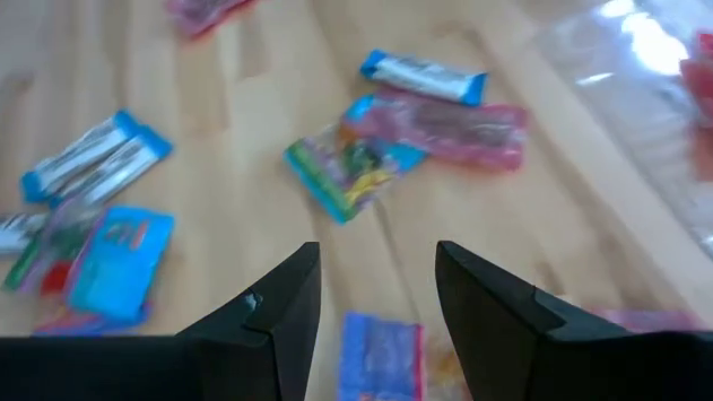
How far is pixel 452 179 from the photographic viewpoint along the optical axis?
0.819ft

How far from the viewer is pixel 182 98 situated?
310 mm

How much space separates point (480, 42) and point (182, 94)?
10.03 inches

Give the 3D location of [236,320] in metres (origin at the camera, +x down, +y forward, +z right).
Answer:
(0.020, 0.061, -0.020)

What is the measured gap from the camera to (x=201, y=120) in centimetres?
29.7

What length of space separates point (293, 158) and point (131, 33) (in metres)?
0.243

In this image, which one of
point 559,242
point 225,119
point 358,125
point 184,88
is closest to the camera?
point 559,242

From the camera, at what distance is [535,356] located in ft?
0.203

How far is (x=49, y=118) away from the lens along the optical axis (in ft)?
1.040

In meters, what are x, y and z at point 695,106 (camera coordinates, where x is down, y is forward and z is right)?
(-0.065, 0.254, 0.234)

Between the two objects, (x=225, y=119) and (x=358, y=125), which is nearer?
(x=358, y=125)

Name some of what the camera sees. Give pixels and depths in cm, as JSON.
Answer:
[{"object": "blue-purple candy", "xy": [377, 359], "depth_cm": 19.6}]

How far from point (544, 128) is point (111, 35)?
0.405 meters

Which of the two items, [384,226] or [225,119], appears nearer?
[384,226]

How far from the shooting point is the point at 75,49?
1.170 feet

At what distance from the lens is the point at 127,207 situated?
0.823ft

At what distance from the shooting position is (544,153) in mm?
252

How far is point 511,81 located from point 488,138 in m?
0.061
